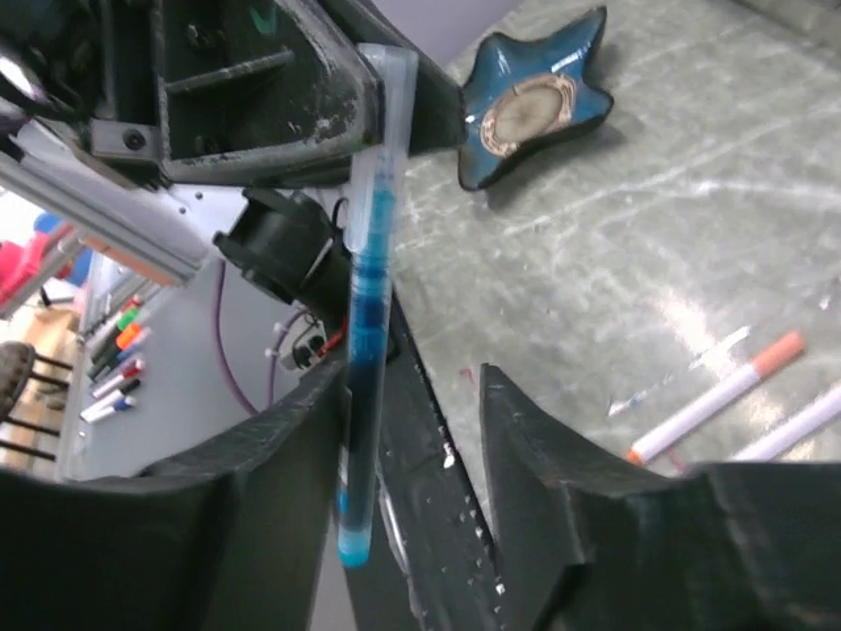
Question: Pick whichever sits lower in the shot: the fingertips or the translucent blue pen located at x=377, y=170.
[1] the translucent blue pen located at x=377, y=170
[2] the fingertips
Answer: [2]

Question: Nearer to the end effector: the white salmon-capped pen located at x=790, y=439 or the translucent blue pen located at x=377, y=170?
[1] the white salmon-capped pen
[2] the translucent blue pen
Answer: [2]

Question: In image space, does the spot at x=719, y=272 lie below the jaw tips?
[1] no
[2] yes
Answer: [1]

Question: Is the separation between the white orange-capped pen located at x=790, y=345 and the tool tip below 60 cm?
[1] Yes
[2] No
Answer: [1]

